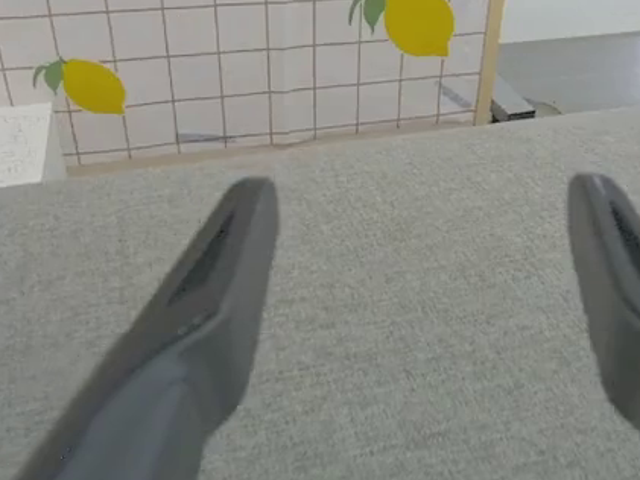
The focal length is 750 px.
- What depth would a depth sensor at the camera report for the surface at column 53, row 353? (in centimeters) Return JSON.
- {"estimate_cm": 20}
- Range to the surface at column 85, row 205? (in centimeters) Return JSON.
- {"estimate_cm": 25}
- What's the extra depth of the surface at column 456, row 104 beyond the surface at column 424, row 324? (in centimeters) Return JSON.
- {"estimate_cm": 65}
